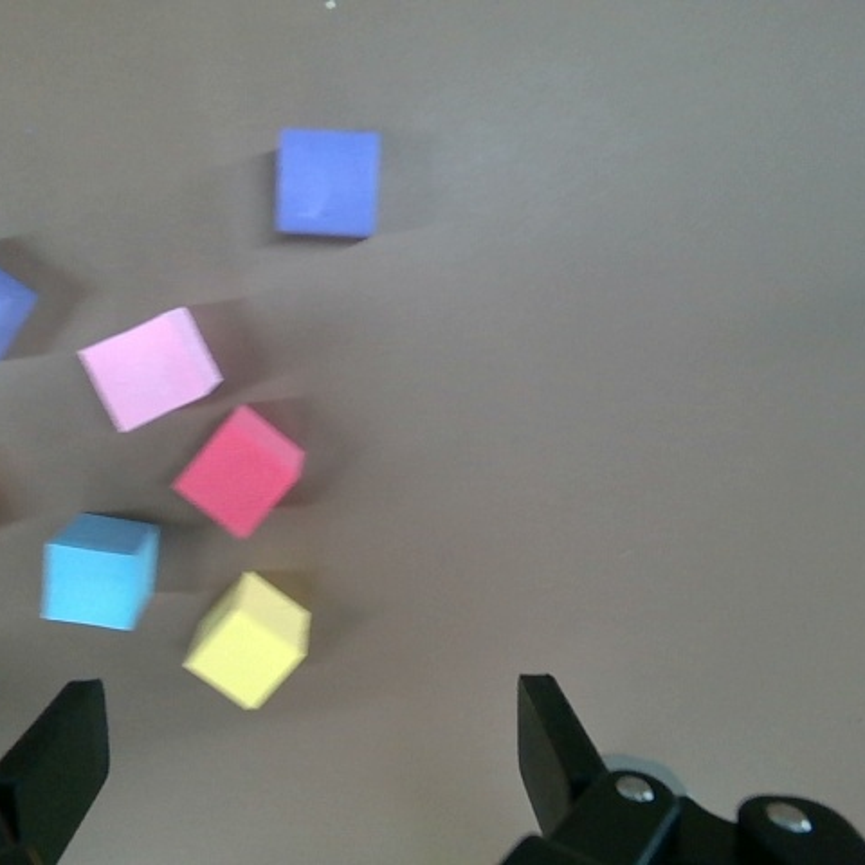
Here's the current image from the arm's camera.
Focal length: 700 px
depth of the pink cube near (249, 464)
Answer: ~0.469 m
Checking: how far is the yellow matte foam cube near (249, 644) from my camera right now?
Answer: ~0.501 m
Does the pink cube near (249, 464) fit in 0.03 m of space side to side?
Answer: no
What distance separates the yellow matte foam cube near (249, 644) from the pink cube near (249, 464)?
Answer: ~0.135 m
